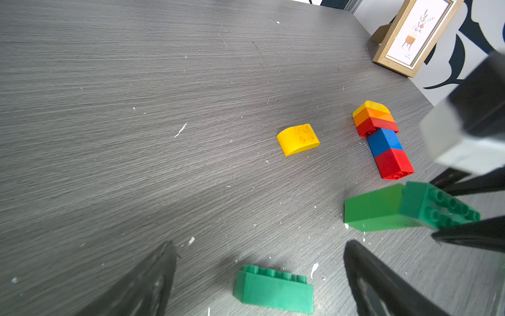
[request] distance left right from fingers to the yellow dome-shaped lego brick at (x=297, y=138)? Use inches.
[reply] Right: 2.2 in.
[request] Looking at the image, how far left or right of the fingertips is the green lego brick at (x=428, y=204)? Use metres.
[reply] Right: 0.148 m.
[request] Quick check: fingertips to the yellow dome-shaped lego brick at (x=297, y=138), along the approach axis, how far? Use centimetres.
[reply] 16.3 cm.
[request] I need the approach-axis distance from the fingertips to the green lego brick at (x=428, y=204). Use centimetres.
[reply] 5.4 cm.
